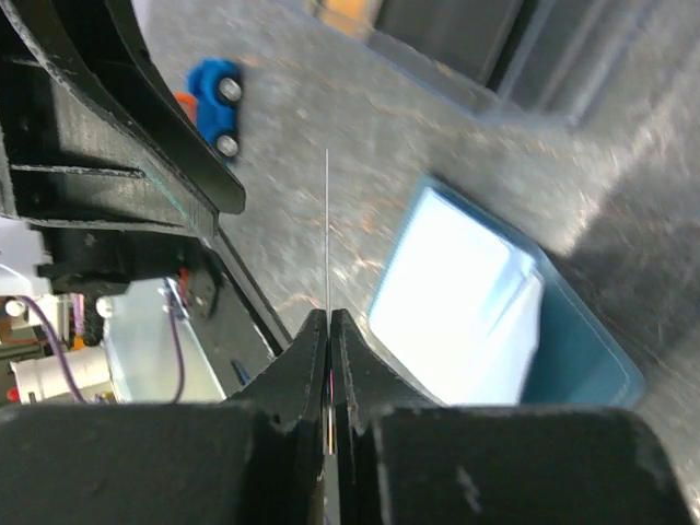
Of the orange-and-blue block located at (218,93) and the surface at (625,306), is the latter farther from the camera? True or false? False
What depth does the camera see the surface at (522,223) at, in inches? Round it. 9 in
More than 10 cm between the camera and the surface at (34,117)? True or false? True
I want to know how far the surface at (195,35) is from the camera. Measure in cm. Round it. 48 cm
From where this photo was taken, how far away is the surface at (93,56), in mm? 202 mm
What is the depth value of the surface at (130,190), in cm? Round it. 19 cm
